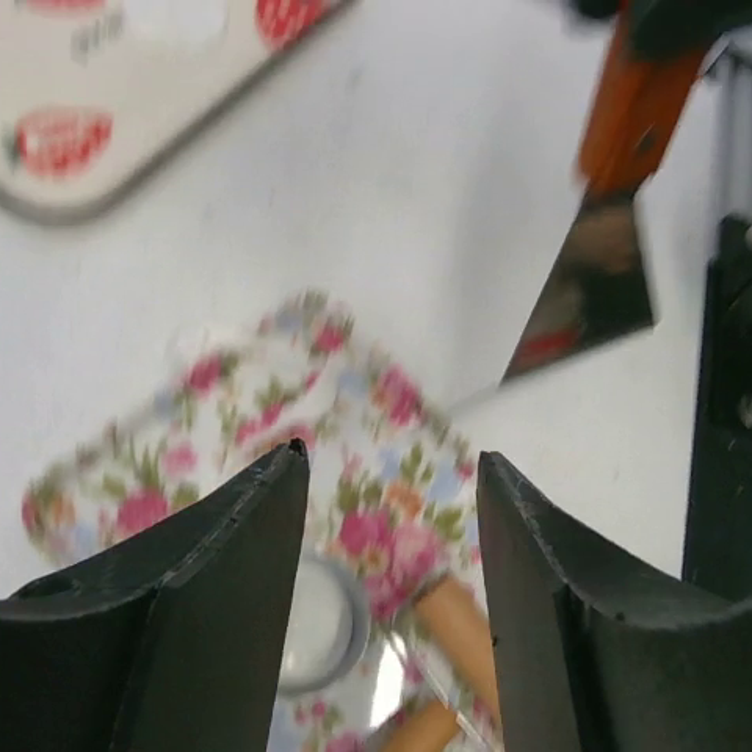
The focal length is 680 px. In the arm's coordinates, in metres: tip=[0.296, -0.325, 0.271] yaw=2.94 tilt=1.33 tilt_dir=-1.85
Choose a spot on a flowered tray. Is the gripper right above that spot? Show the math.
Flowered tray: at (296, 383)
Going straight down, the gripper lands at: (269, 599)
Offset right in the image ≈ 0.005 m
Offset up in the image ≈ 0.127 m
Image right, in the arm's axes = (cos(yaw), sin(yaw)) = (cos(2.94), sin(2.94)) = (-0.980, 0.200)
Image up, in the arm's axes = (-sin(yaw), cos(yaw)) = (-0.200, -0.980)
Move = offset right · image right + offset up · image up = 0.005 · (-0.980, 0.200) + 0.127 · (-0.200, -0.980) = (-0.030, -0.123) m
New position = tip + move = (0.296, -0.325) + (-0.030, -0.123) = (0.266, -0.448) m
Distance to move = √((-0.030)² + (-0.123)²) = 0.127 m
Lined up (within 0.02 m)? 0.127 ≥ 0.02, so no
